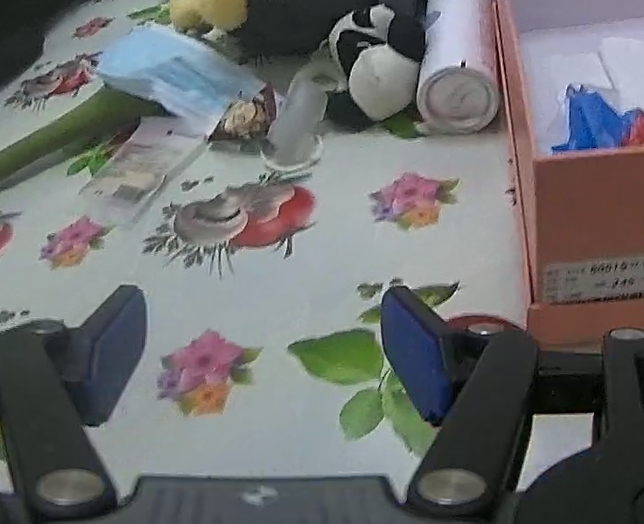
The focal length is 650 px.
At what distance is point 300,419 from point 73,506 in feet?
0.909

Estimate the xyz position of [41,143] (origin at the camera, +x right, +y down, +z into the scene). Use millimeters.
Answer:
(-255, -103, 546)

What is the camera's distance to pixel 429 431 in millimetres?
307

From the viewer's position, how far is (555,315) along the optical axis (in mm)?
301

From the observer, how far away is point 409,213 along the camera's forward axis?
0.417 meters

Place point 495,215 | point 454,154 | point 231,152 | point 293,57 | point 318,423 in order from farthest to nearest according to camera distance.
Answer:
1. point 293,57
2. point 231,152
3. point 454,154
4. point 495,215
5. point 318,423

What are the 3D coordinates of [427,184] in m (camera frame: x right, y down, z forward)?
(0.071, -0.051, 0.434)

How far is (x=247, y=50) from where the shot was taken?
0.557 metres

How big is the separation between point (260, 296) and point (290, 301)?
0.020m

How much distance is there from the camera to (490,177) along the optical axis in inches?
16.69

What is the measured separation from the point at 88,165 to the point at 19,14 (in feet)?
1.107

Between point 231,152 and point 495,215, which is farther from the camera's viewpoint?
point 231,152

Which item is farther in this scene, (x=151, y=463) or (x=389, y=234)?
(x=389, y=234)

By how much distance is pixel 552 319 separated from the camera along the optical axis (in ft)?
0.994

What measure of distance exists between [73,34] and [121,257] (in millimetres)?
456

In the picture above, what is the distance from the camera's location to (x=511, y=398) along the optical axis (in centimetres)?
7.9

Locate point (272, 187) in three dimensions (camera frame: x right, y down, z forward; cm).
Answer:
(-3.6, -5.4, 46.7)

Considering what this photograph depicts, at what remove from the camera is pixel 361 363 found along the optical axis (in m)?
0.344

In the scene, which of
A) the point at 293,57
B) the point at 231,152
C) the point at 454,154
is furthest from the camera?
the point at 293,57

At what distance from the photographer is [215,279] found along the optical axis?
0.412 m

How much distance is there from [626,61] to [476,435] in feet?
1.549

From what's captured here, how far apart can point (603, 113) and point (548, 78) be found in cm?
14.1

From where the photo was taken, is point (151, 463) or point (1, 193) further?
point (1, 193)
